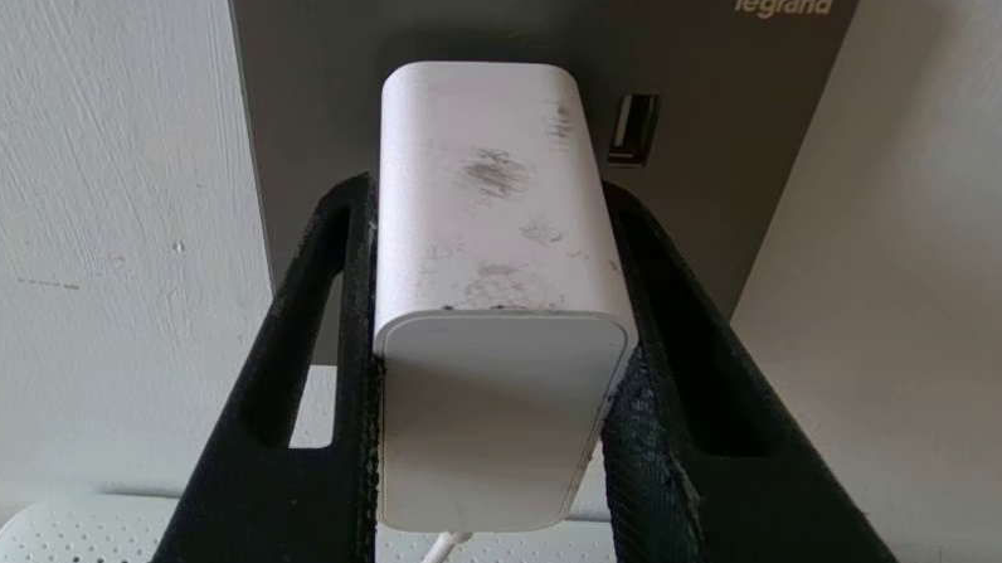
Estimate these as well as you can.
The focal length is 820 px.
As the frame is displayed, does the white adapter sit down or up from the square dark-grey wall socket? Answer: Down
Toward the white adapter: must the square dark-grey wall socket shift left or right in the frame? Answer: Left
In terms of width, is the white adapter smaller than 0.01 m? Return a boolean. Answer: False
